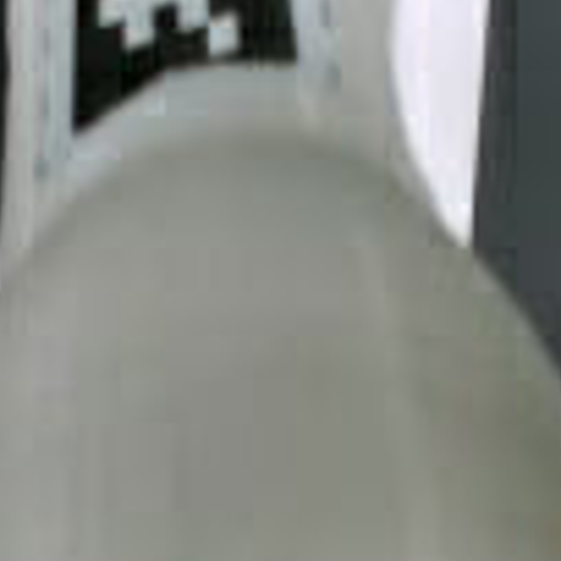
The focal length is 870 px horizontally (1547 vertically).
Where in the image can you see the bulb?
(184, 404)

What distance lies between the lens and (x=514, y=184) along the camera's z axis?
23.6cm

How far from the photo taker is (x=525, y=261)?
9.34 inches

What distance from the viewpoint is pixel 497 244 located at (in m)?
0.236

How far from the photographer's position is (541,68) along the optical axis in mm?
237

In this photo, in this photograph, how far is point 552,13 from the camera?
0.238 metres
